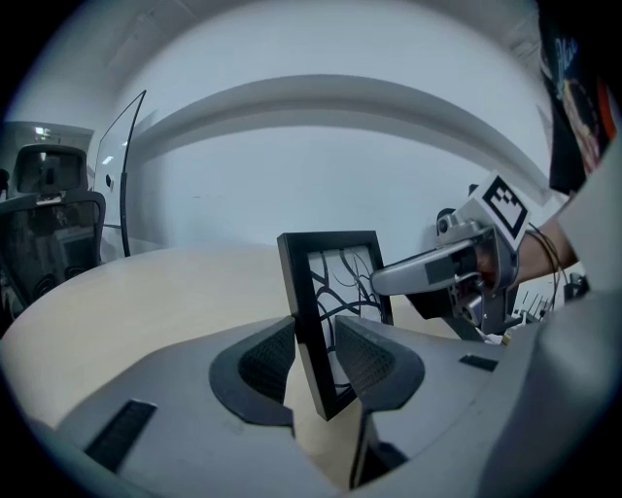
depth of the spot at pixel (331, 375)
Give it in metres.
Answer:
Maybe 0.097 metres.
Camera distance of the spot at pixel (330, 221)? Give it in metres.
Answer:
It's 0.640 metres away.
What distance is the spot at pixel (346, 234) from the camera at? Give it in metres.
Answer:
Looks like 0.127 metres.
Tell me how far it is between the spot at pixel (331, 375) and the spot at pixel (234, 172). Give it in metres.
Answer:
Somewhere around 0.831 metres.
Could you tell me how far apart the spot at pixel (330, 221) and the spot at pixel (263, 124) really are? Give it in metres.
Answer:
0.579 metres
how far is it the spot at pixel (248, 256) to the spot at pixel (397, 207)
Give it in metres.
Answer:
0.662 metres or so.
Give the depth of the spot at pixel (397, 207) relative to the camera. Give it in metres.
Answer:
The spot at pixel (397, 207) sits about 0.589 metres away.
